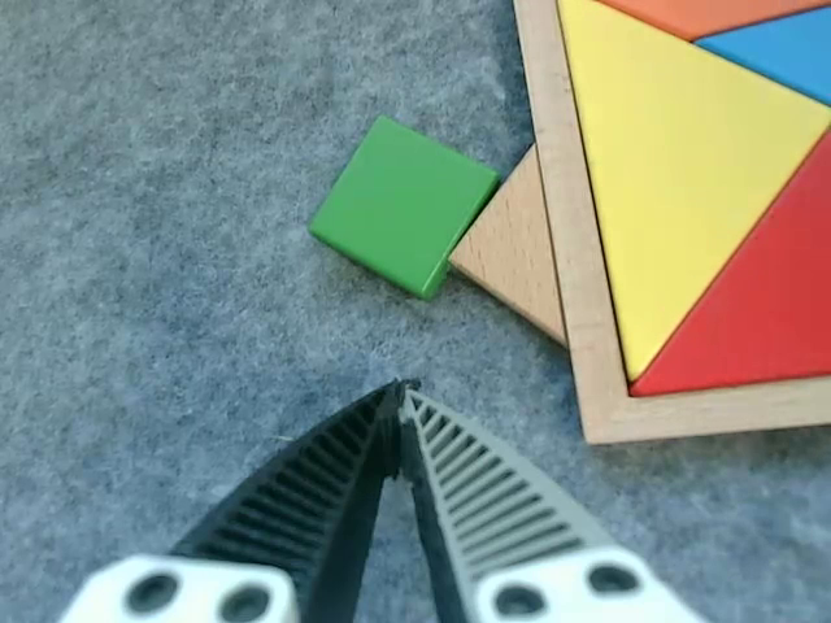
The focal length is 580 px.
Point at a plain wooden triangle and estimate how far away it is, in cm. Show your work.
Location: (516, 247)
Edges: (451, 260), (551, 244)
Span in pixels = sqrt((551 - 451)^2 + (260 - 244)^2) = 101 px
Actual span: about 2.4 cm
Depth = focal length * actual span / span in pixels = 580 * 2.4 / 101 = 13.8 cm
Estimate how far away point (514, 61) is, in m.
0.156
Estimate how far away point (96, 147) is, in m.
0.190
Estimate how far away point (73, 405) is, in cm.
17.4
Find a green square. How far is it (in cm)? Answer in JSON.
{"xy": [405, 205], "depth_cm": 14.5}
